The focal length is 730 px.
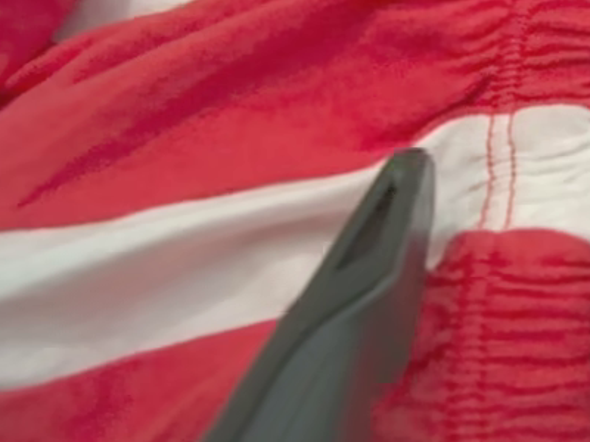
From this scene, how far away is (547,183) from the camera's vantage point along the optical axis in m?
0.103

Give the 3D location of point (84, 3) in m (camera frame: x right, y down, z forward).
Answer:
(-0.066, -0.070, 0.254)

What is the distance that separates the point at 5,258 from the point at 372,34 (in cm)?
7.5

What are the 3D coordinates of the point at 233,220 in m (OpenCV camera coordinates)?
(-0.009, 0.000, 0.132)

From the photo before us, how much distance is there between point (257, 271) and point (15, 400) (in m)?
0.048

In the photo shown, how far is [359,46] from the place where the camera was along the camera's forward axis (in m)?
0.139

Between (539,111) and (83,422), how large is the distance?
93 mm

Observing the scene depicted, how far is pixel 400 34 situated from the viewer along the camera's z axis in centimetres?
13.2

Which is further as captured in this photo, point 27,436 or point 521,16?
point 27,436

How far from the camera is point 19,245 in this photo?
0.491 ft

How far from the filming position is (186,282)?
13.6 centimetres

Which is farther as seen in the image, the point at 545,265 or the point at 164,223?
the point at 164,223

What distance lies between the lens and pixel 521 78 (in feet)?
0.371

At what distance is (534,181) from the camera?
0.103 meters

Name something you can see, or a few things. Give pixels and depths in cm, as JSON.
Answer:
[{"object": "elastic waistband", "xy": [527, 25], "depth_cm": 11.7}]

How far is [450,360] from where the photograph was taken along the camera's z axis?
99 millimetres

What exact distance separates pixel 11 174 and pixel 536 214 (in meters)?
0.107

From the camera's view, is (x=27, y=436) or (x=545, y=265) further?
(x=27, y=436)
